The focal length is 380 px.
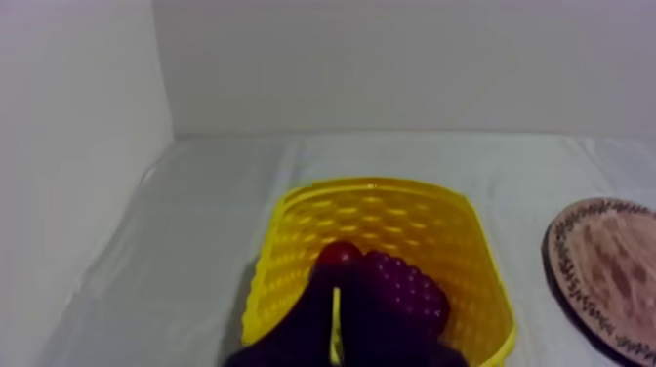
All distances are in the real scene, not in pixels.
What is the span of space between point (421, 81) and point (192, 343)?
579 millimetres

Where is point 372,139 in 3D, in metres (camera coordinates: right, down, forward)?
(0.082, -0.088, 0.690)

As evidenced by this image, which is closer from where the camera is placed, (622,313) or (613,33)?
(622,313)

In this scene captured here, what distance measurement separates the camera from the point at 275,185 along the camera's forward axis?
57.3 cm

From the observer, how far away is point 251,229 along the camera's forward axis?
1.594ft

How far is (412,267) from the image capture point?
345mm

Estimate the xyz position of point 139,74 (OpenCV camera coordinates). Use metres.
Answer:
(-0.326, -0.195, 0.576)

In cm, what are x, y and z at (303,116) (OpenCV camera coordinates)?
(-4.7, -13.6, 72.3)

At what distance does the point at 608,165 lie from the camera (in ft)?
1.892

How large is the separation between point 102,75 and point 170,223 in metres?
0.244

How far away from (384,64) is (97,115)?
0.491 m

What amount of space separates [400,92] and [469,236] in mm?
424

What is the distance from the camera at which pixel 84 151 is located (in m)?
0.435

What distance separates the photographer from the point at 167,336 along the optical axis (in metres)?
0.348

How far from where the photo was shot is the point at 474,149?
0.643 m

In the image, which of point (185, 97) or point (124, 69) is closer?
point (124, 69)

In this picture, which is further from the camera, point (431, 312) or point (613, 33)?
point (613, 33)

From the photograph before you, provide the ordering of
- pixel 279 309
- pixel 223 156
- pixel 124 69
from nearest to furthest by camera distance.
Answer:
pixel 279 309
pixel 124 69
pixel 223 156

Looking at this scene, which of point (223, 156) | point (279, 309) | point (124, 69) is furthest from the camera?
point (223, 156)

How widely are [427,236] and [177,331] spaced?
0.918 feet

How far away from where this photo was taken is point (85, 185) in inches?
17.29

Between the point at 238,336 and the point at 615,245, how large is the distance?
0.490 m

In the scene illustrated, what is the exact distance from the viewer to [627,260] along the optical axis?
1.235ft
